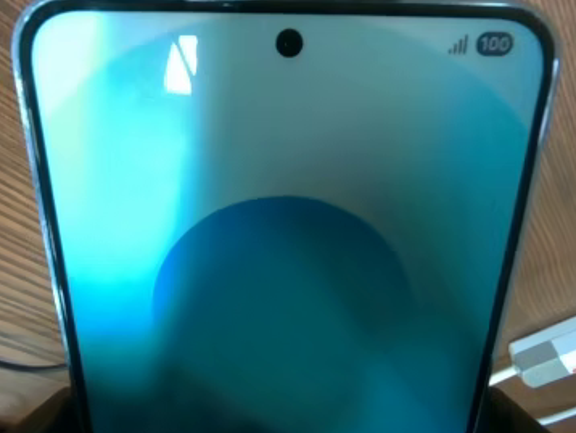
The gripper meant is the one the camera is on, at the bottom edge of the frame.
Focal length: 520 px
Query: Compute the distance from the fingertips to the phone near [285, 140].
a: 11.0 centimeters b: 5.2 centimeters
Result: b: 5.2 centimeters
